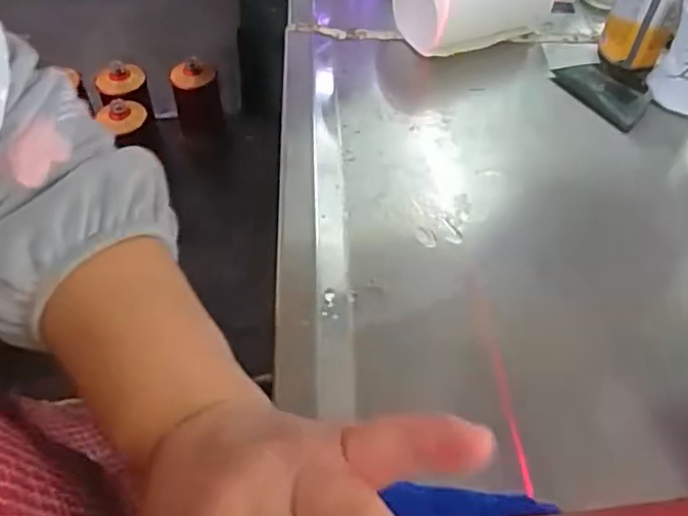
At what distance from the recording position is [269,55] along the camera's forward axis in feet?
6.127

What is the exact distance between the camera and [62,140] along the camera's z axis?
29.7 cm

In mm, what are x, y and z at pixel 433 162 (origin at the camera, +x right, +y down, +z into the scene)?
(67, -73, 473)

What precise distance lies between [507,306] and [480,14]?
1.146ft

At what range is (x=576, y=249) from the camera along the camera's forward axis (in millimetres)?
718

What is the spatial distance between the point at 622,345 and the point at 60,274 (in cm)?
61.9

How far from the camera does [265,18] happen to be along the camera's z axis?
5.886 ft

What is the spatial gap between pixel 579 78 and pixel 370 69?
0.185 m

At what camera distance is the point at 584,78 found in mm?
534

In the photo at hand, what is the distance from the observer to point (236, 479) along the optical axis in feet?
0.682

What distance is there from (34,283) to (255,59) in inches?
68.58

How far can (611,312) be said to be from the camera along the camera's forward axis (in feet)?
2.376

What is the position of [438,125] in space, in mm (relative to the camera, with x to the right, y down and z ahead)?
(74, -106, 495)

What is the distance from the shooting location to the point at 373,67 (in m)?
0.580

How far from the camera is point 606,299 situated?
2.370 ft

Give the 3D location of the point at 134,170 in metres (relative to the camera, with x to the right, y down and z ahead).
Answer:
(-0.099, -0.043, 0.305)

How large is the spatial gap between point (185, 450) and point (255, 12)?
175.4cm
